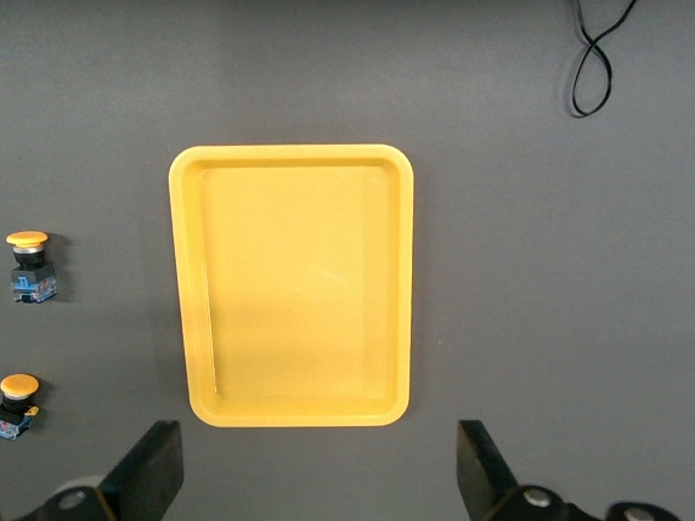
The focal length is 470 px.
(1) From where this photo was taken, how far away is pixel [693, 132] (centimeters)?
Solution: It's 52.9 centimeters away.
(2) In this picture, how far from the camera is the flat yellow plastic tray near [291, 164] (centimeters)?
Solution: It's 52.7 centimeters away.
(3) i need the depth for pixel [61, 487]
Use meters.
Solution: 0.619 meters from the camera.
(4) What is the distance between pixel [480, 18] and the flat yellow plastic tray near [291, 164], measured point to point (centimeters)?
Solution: Around 25.5 centimeters, point to point.
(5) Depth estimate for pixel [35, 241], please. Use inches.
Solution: Close to 20.5 inches.
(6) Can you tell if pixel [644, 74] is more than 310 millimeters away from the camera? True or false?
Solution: true
